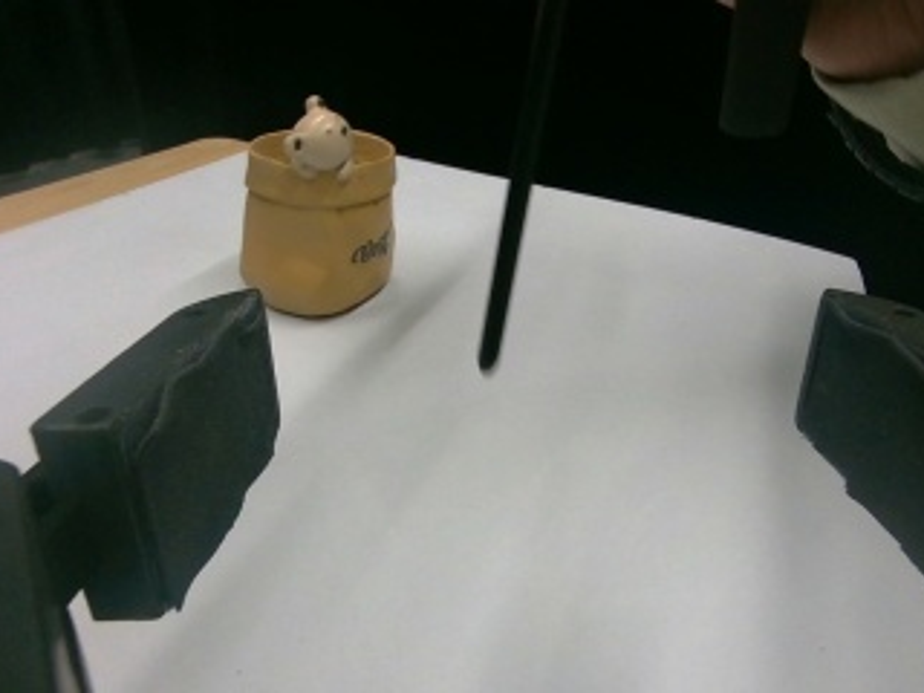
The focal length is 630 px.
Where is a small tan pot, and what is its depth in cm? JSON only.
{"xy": [319, 223], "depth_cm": 30.2}
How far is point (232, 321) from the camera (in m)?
0.085
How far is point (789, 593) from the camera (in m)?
0.213
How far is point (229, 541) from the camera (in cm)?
20.8
